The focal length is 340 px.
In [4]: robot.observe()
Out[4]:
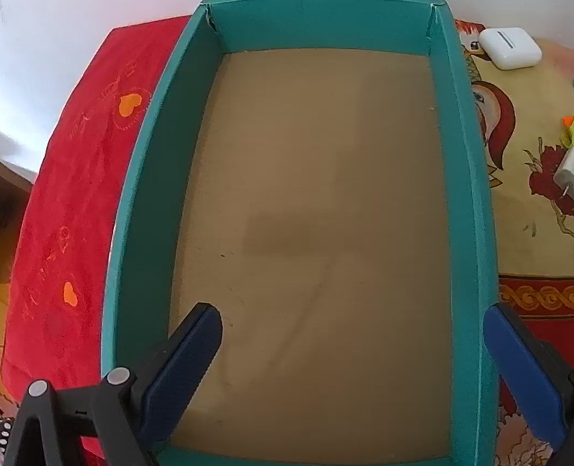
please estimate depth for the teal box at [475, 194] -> about 13.3 cm
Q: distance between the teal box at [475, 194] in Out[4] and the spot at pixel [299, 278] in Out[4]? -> about 10.7 cm
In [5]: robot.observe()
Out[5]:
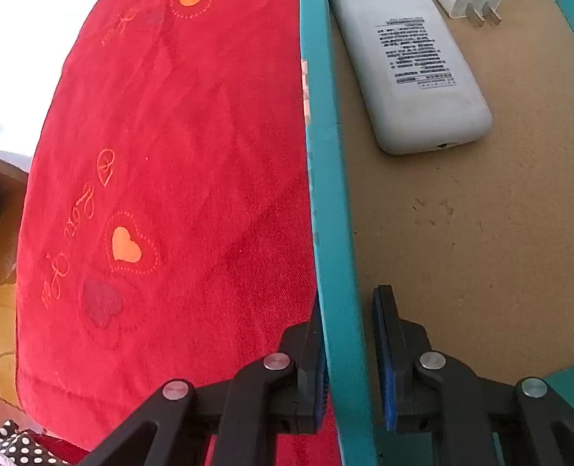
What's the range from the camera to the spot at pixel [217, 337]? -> about 13.8 cm
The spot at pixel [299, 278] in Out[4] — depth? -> about 19.3 cm
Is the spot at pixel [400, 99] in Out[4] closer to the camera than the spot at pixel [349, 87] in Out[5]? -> no
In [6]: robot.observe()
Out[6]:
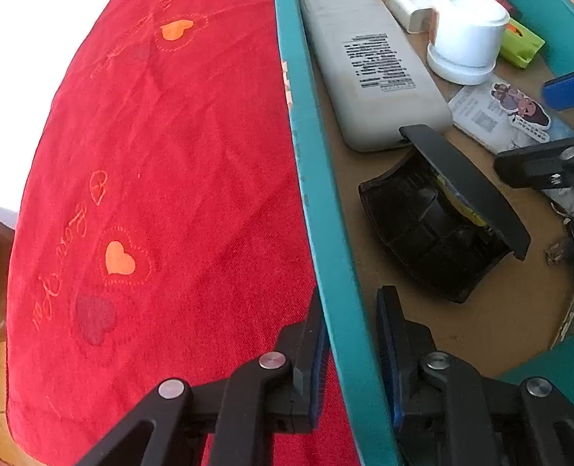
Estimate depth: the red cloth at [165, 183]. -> about 16.0 cm
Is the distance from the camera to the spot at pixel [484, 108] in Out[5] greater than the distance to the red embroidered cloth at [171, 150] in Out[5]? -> no
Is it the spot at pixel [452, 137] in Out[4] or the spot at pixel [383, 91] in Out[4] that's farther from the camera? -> the spot at pixel [383, 91] in Out[4]
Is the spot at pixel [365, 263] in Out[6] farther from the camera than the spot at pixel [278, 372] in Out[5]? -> yes
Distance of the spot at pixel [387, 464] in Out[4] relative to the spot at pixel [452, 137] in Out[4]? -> about 19.6 cm
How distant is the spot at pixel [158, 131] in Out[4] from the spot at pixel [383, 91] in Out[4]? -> about 15.6 cm
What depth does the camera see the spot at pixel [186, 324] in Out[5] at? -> about 14.1 cm
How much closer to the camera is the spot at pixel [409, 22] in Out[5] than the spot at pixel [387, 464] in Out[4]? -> 2.3 cm
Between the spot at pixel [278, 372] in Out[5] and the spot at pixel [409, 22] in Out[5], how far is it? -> about 15.7 cm
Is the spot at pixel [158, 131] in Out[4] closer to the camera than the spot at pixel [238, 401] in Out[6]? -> no
